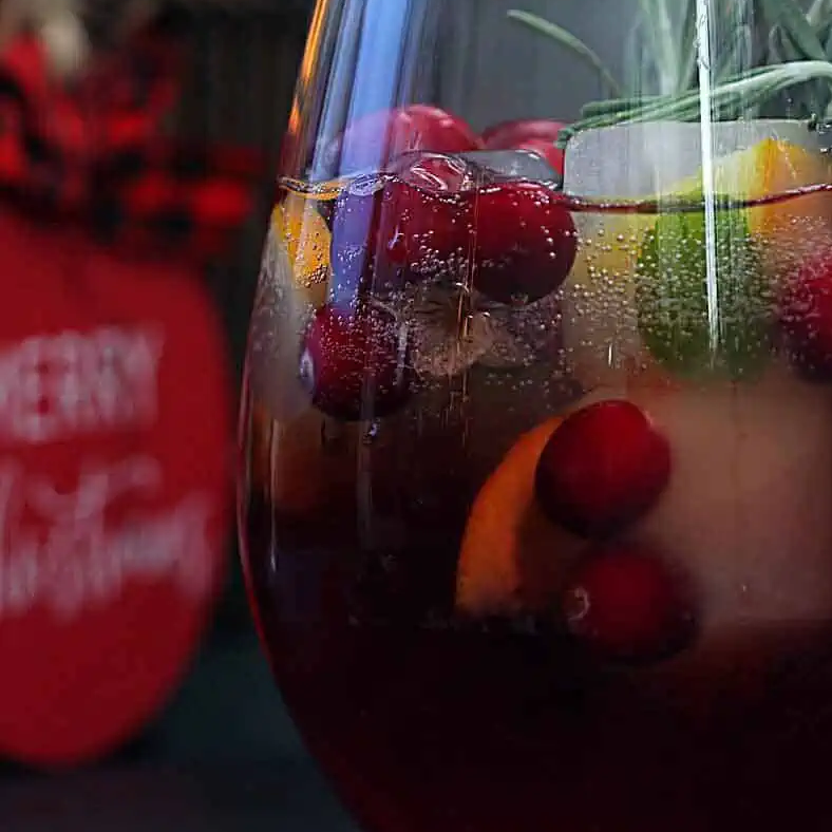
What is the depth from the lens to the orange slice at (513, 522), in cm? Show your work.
Opposite edges: (538, 424), (538, 611)
Real size parallel to the image plane ≈ 2.0 cm
Apparent size = 611 − 424 = 187 px
Focal length ≈ 5340 px
Distance from the camera = focal length × real size ÷ apparent size = 5340 × 2.0 ÷ 187 = 57.1 cm
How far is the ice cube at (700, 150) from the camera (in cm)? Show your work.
Opposite edges: (564, 166), (829, 156)
Real size parallel to the image plane ≈ 2.9 cm
Apparent size = √((829 − 564)² + (166 − 156)²) = 265 px
Distance from the camera = focal length × real size ÷ apparent size = 5340 × 2.9 ÷ 265 = 58.4 cm
